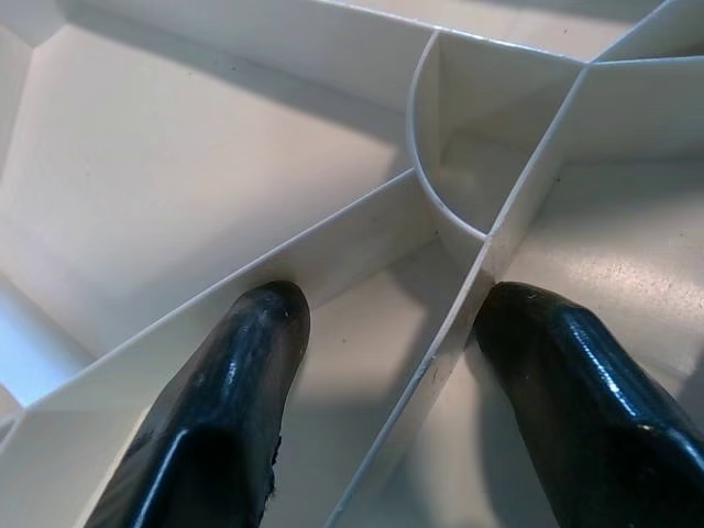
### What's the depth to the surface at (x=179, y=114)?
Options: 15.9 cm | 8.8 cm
15.9 cm

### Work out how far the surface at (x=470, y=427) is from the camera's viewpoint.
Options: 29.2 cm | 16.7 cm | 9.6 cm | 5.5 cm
9.6 cm

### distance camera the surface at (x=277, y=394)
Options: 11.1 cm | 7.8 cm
7.8 cm

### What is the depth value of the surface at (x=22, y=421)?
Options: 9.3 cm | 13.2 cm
9.3 cm

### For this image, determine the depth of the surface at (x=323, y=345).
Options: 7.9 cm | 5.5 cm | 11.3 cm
11.3 cm

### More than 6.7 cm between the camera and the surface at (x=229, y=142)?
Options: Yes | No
Yes

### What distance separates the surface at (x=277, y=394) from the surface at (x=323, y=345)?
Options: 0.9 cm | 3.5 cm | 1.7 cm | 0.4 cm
3.5 cm

